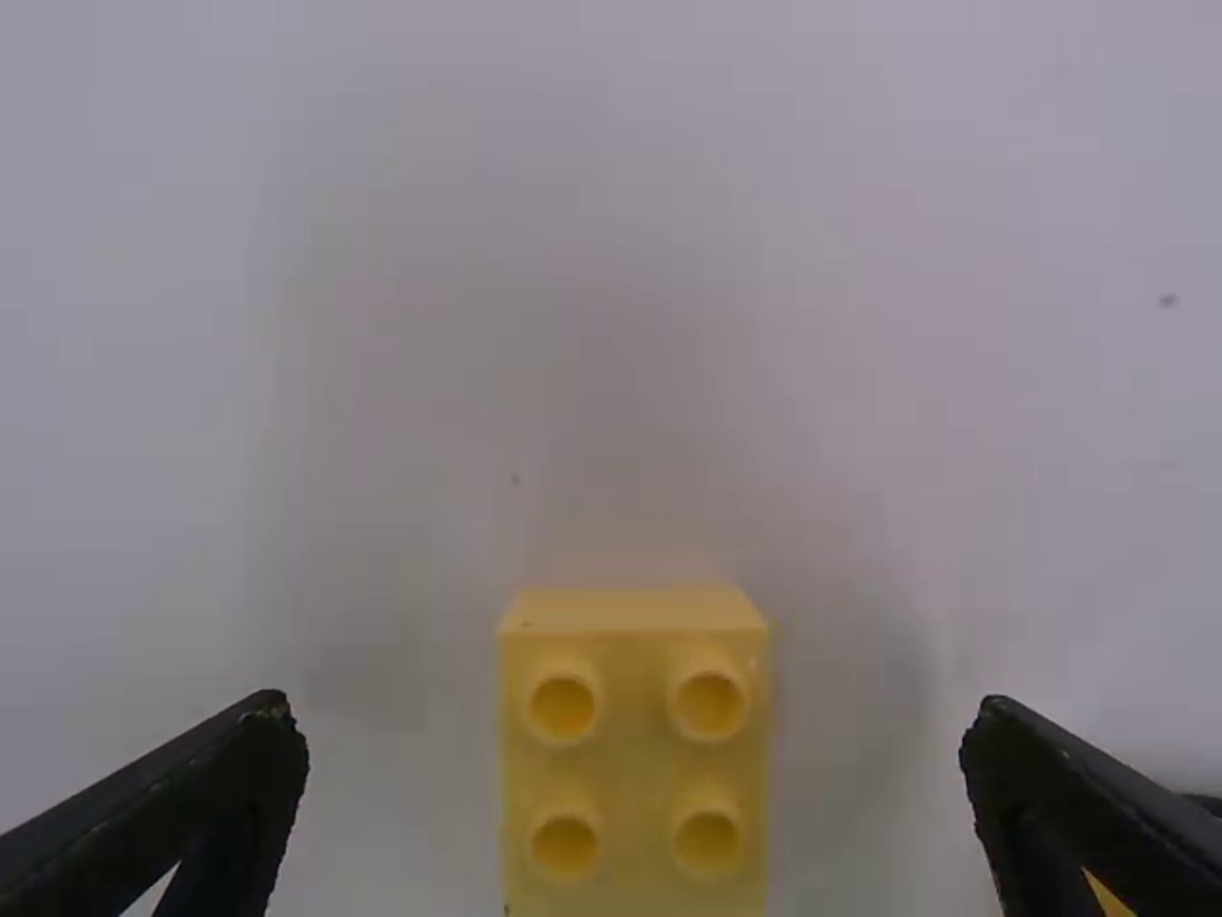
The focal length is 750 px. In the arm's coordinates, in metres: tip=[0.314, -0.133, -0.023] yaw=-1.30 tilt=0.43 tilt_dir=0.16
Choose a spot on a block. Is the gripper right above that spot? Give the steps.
Block: pixel (634, 692)
Where the gripper would land: (631, 736)
Offset right in the image ~ 0.000 m
Offset up in the image ~ 0.009 m
Image right, in the arm's axes = (cos(yaw), sin(yaw)) = (cos(-1.30), sin(-1.30)) = (0.267, -0.964)
Image up, in the arm's axes = (-sin(yaw), cos(yaw)) = (0.964, 0.267)
Move = offset right * image right + offset up * image up = 0.000 * (0.267, -0.964) + 0.009 * (0.964, 0.267) = (0.009, 0.002) m
Goal = tip + move = (0.314, -0.133) + (0.009, 0.002) = (0.323, -0.131) m
Distance to move = sqrt(0.009**2 + 0.002**2) = 0.009 m
Lined up (within 0.02 m)? 0.009 < 0.02, so yes
